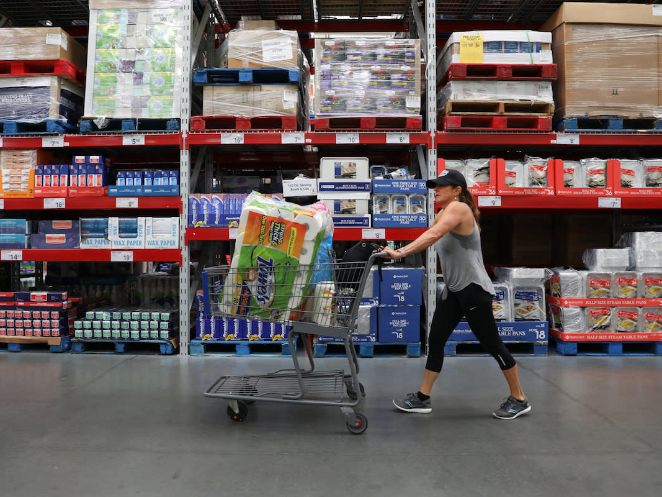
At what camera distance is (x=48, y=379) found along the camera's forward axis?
185 inches

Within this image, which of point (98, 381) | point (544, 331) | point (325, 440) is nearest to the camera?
point (325, 440)

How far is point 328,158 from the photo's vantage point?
5617 millimetres

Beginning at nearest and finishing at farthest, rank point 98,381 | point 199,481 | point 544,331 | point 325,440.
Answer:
point 199,481
point 325,440
point 98,381
point 544,331

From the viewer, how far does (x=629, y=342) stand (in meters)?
5.83

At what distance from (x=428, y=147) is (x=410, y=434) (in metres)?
3.37

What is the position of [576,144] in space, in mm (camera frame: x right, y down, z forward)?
(2725, -1153, 5711)

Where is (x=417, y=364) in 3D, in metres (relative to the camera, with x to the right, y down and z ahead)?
(0.89, 1.21, 5.31)

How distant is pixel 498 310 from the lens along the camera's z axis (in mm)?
5636

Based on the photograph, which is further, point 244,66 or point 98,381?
point 244,66

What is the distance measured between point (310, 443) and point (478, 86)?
4246 millimetres

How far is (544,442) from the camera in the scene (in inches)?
128

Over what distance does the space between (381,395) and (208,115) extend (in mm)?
3552

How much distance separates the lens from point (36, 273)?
7478 mm

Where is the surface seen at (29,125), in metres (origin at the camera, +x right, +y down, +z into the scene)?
(-3.44, -1.41, 5.79)

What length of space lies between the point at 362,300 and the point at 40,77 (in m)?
4.43

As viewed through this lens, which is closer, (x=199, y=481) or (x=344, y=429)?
(x=199, y=481)

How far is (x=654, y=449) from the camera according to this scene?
3134mm

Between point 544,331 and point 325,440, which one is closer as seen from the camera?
point 325,440

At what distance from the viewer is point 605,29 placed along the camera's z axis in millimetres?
5664

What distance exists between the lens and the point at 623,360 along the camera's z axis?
5514 millimetres

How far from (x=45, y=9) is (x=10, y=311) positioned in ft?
12.8

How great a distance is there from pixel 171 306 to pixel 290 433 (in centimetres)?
379
